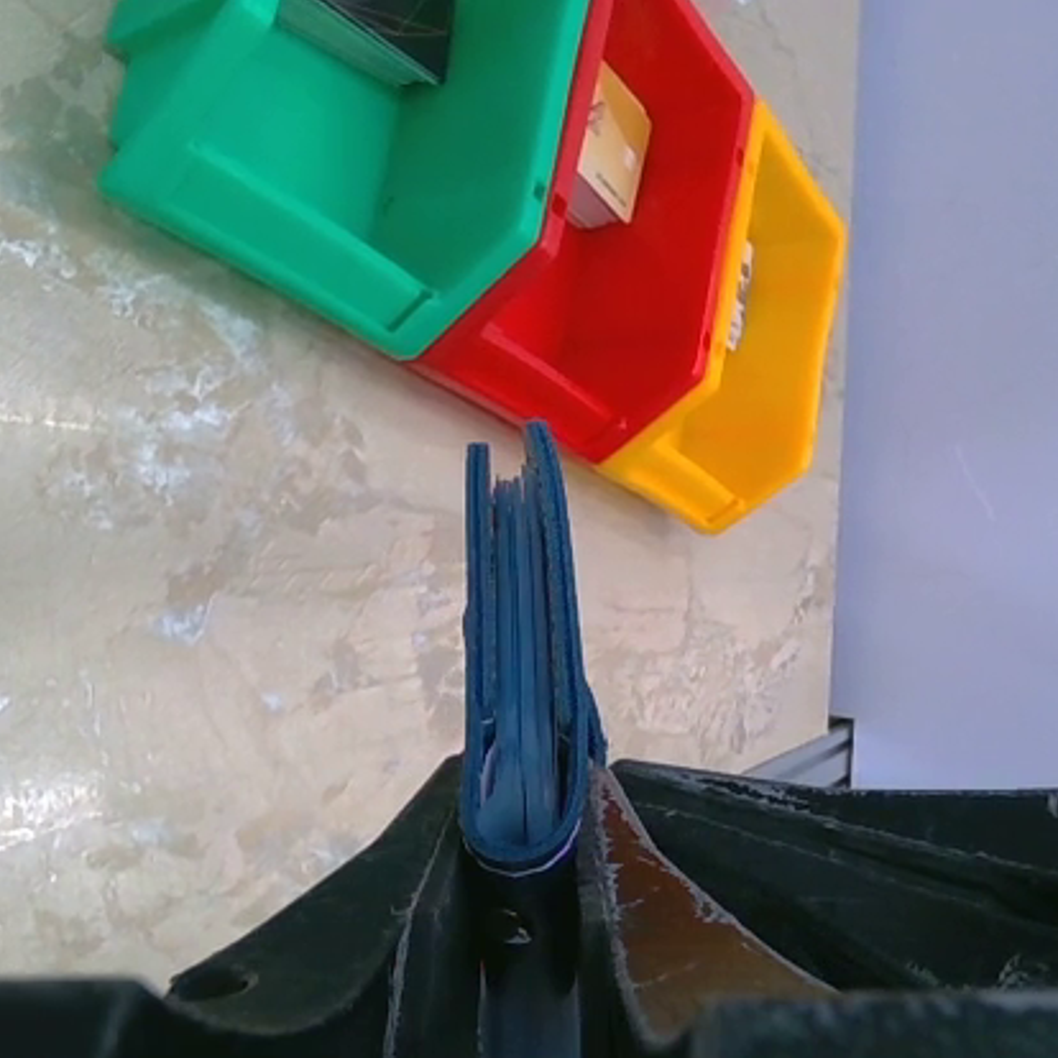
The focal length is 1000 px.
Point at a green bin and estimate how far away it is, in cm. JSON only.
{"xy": [371, 198], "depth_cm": 37.6}
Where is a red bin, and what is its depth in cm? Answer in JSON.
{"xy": [586, 338], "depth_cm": 46.7}
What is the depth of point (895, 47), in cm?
72.8
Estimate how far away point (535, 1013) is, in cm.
12.1
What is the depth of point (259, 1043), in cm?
4.1
